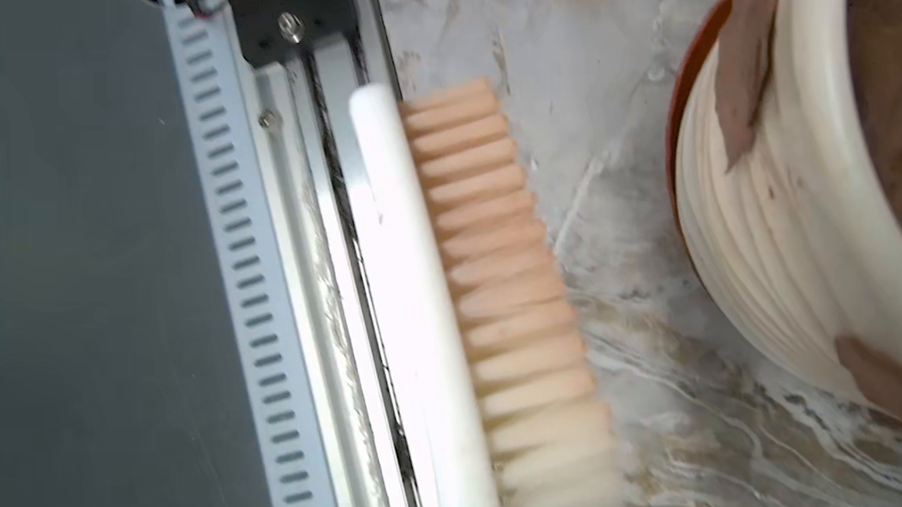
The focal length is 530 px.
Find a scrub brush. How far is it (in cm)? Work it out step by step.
Pixel: (518, 418)
Endpoints: (426, 426), (601, 403)
Span in the image = sqrt((601 - 426)^2 + (426 - 403)^2) = 177 px
Real span ≈ 3.0 cm
Distance from the camera = focal length * real span / span in the image = 530 * 3.0 / 177 = 9.0 cm
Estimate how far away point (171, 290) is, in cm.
32.3
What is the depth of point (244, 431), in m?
0.313
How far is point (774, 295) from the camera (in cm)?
16.4
